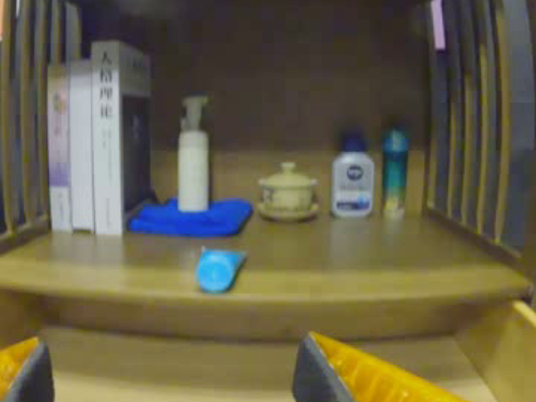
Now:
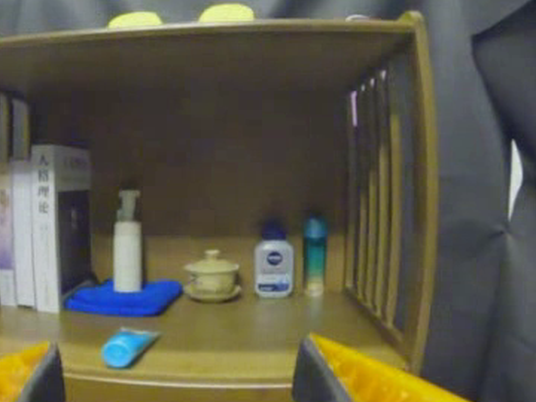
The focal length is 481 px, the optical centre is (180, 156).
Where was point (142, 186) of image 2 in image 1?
[209, 94]
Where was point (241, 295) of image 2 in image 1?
[318, 214]
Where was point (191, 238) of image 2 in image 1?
[262, 152]
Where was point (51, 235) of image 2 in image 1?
[114, 145]
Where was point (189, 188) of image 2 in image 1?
[259, 98]
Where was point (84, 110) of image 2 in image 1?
[140, 16]
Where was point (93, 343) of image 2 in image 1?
[163, 265]
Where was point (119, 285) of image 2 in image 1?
[185, 203]
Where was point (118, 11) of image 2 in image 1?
out of view
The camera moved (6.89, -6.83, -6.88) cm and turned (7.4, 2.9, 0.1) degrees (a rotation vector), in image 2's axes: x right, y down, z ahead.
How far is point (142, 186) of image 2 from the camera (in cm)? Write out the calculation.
Match in image 1: (209, 94)
Lens distortion: too large to triangulate
Depth ≈ 79.2 cm
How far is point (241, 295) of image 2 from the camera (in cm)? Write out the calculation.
Match in image 1: (318, 214)
Lens distortion: too large to triangulate
Depth ≈ 72.7 cm
